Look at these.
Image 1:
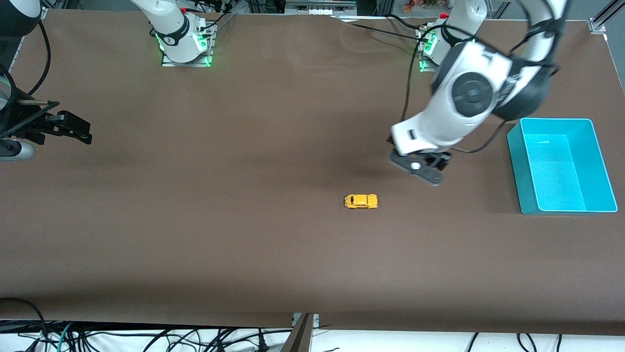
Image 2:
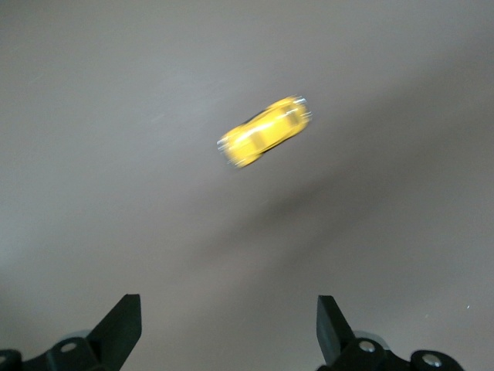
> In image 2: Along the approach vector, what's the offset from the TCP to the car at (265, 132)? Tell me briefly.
21.1 cm more.
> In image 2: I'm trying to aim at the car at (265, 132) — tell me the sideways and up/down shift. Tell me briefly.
About 2.9 cm to the right and 11.3 cm up.
